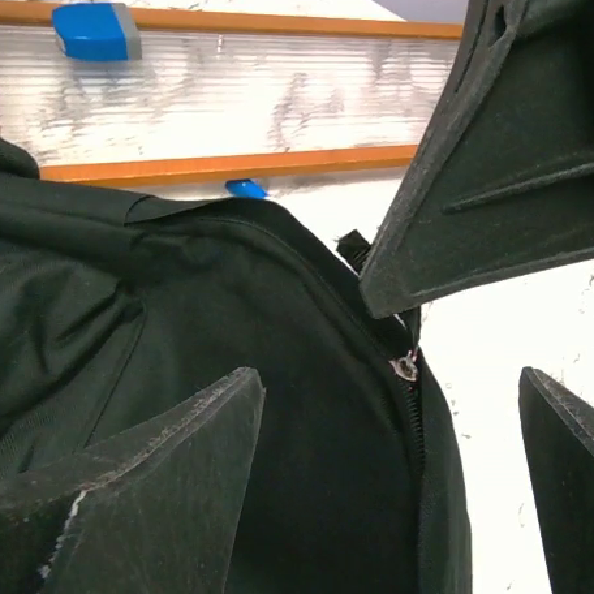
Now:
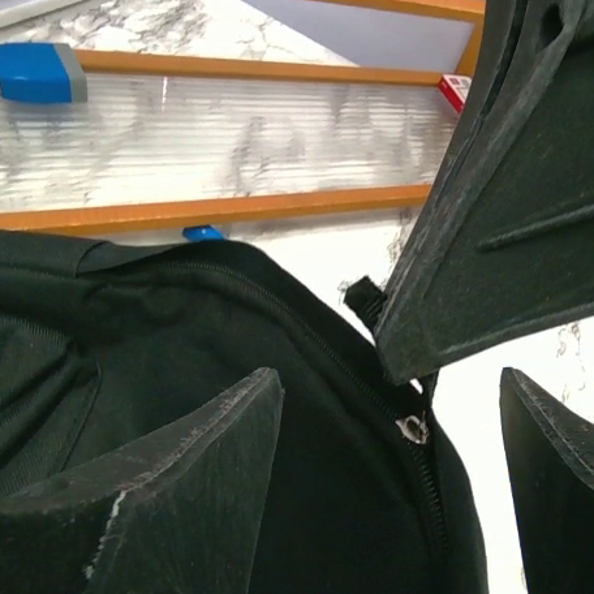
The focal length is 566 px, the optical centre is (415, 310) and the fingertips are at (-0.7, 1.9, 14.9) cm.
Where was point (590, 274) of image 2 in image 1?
[546, 234]
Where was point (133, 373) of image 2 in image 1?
[173, 311]
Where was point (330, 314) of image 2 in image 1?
[340, 267]
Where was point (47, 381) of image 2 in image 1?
[100, 315]
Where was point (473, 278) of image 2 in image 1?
[440, 234]
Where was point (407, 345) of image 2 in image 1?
[383, 287]
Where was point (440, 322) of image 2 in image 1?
[412, 270]
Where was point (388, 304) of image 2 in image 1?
[371, 253]
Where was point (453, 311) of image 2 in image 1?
[423, 262]
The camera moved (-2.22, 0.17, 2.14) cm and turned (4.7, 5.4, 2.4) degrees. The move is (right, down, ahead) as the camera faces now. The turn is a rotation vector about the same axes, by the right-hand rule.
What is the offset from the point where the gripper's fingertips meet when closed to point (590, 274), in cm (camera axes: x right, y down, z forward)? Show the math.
Match in image 1: (546, 234)
Lens distortion: small
With the camera's turn undone = (546, 234) rotated by (-4.7, -5.4, -2.4) degrees = (488, 278)
Shift in x = 488 - 590 = -102 px
Pixels from centre = 488 - 415 = 73 px
Depth = (focal length · move right - pixels from centre · move ahead) / shift = (566 · (-2.22) - 73 · 2.14) / (-102) = (-1256.52 - 156.22) / (-102) = -1412.74 / (-102) = 13.9 cm
Right of the camera = (x - centre x) · depth / focal length = (590 - 415) · 13.9 / 566 = 4.3 cm
Down from the camera = (y - centre y) · depth / focal length = (274 - 310) · 13.9 / 566 = -0.9 cm
From the fingertips = (right, down, depth) - fingertips = (4.3, -0.9, 13.9) - (-0.7, 1.9, 14.9) = (5.0, -2.8, -1.0) cm
Between the fingers? no
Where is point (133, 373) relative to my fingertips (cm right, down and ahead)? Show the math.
Match in image 1: (173, 311)
Lens distortion: small
With the camera's turn undone = (173, 311) rotated by (-4.7, -5.4, -2.4) degrees = (107, 371)
Shift in x = 107 - 133 = -26 px
Pixels from centre = 107 - 415 = -308 px
Depth = (focal length · move right - pixels from centre · move ahead) / shift = (566 · (-2.22) - (-308) · 2.14) / (-26) = (-1256.52 - (-659.12)) / (-26) = -597.4 / (-26) = 23.0 cm
Right of the camera = (x - centre x) · depth / focal length = (133 - 415) · 23.0 / 566 = -11.5 cm
Down from the camera = (y - centre y) · depth / focal length = (373 - 310) · 23.0 / 566 = 2.6 cm
From the fingertips = (right, down, depth) - fingertips = (-11.5, 2.6, 23.0) - (-0.7, 1.9, 14.9) = (-10.8, 0.7, 8.1) cm
Between the fingers? no
